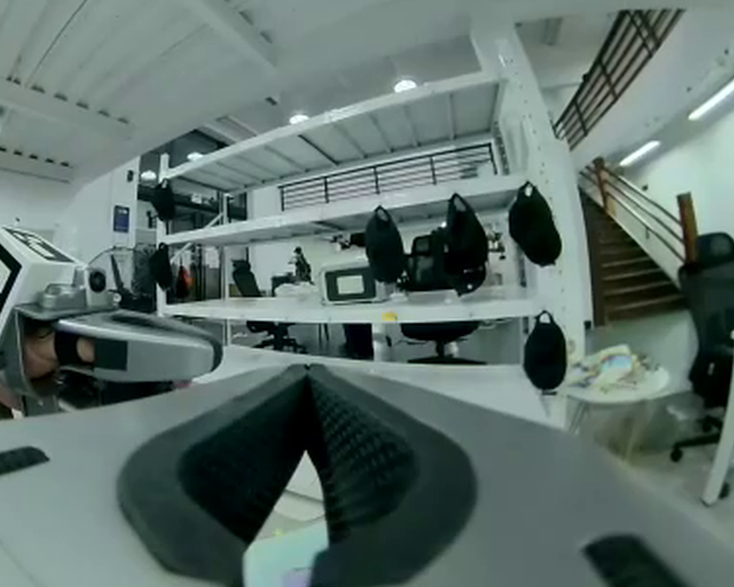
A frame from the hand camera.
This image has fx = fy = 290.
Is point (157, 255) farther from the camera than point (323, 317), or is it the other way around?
point (157, 255)
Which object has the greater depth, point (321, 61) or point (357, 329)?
point (357, 329)
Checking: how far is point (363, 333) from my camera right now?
9.5 feet
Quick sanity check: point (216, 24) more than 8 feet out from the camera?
no
